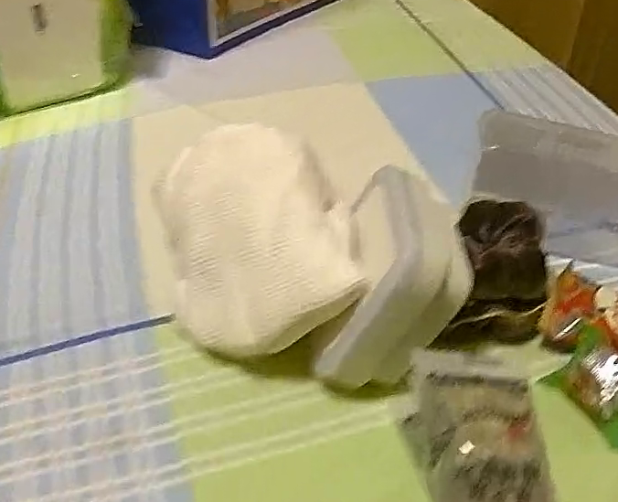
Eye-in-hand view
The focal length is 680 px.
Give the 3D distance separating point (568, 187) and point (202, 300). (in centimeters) 16.4 centimeters.
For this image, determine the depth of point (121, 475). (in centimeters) 21.5 centimeters.
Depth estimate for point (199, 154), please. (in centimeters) 25.1 centimeters.
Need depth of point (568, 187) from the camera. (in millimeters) 287 millimeters.
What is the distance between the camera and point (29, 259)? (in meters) 0.304 meters.
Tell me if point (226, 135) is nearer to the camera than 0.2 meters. No.
